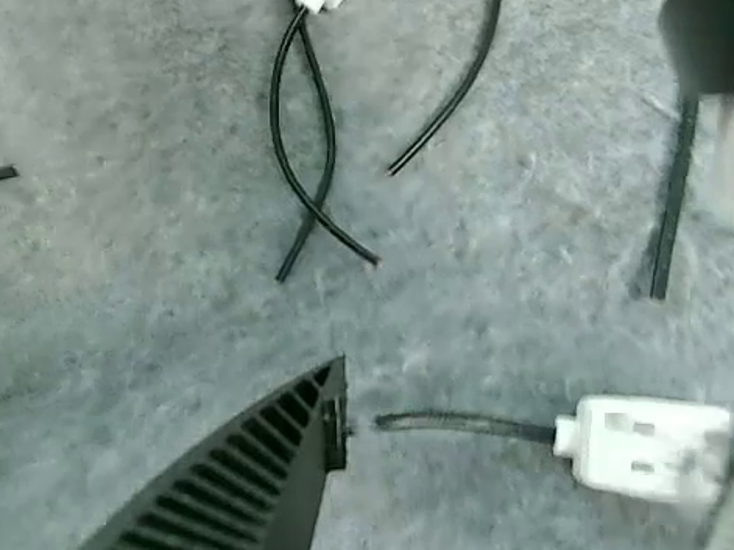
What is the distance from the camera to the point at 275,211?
27.6cm

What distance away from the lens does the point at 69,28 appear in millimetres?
312

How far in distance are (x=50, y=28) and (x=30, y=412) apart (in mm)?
166

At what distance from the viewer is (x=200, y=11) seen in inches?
11.93

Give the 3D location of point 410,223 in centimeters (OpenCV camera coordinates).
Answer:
(1.7, -1.9, 26.5)

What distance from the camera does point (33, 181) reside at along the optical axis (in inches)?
11.69

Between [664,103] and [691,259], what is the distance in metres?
0.060

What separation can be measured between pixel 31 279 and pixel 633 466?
0.235 m

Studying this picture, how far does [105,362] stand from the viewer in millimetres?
272

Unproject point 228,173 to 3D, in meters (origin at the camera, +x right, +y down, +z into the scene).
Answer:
(-0.055, -0.041, 0.282)

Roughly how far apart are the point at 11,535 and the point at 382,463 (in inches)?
5.53

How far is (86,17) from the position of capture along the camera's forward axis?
0.312 meters

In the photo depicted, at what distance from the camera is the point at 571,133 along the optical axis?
0.866 feet

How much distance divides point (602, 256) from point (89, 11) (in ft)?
0.790

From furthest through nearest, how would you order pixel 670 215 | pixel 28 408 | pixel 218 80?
1. pixel 218 80
2. pixel 28 408
3. pixel 670 215

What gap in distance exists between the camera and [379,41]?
0.939 feet

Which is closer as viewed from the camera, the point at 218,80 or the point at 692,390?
the point at 692,390

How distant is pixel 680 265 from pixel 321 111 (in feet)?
0.482

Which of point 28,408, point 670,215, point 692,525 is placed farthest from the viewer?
point 28,408

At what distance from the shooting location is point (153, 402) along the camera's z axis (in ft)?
0.869

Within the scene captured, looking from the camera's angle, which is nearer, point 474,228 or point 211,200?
point 474,228

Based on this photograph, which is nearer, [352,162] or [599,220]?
[599,220]

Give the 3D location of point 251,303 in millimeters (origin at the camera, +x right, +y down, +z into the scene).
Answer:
(-44, 11, 268)
